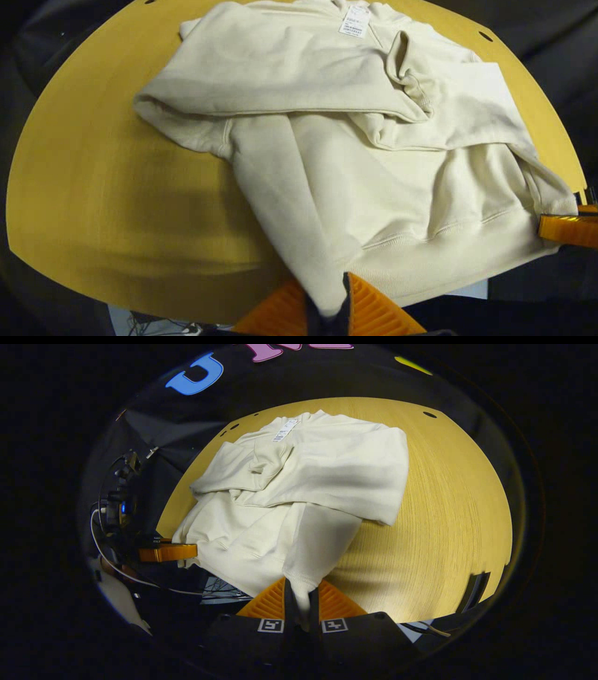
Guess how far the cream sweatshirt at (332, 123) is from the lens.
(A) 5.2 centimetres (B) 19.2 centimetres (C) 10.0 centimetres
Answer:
B
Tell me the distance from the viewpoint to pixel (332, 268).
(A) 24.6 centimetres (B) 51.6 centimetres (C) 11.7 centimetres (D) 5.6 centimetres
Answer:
C
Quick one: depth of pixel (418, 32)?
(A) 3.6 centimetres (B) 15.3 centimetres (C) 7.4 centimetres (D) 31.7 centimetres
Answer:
D
